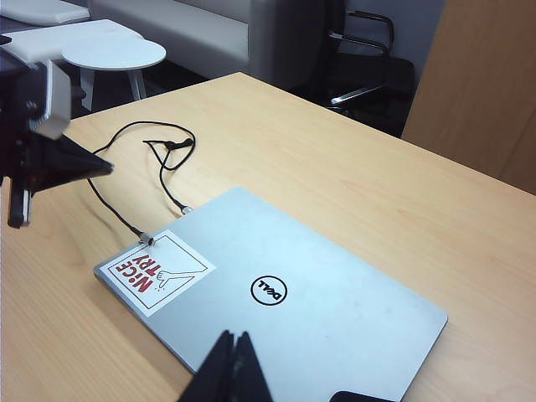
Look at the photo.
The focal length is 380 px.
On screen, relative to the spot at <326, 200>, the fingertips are lower.
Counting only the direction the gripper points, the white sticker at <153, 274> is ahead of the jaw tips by 9.9 in.
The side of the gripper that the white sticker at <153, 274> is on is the left.
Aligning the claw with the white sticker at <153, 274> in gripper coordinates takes 5.0 in to the left and 8.2 in down.
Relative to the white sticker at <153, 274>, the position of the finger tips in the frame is lower.
